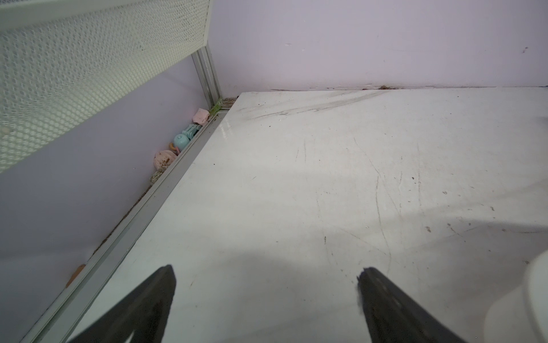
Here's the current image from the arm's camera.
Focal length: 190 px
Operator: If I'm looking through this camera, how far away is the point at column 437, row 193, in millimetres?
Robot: The camera is 207 millimetres from the point at column 437, row 193.
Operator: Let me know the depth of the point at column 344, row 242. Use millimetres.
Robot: Roughly 185 millimetres.
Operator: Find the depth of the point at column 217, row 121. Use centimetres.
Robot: About 41.7 centimetres from the camera.
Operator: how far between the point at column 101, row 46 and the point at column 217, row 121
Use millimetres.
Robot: Roughly 293 millimetres.
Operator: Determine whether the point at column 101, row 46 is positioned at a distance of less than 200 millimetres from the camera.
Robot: yes
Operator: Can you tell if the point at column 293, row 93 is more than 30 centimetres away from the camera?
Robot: yes
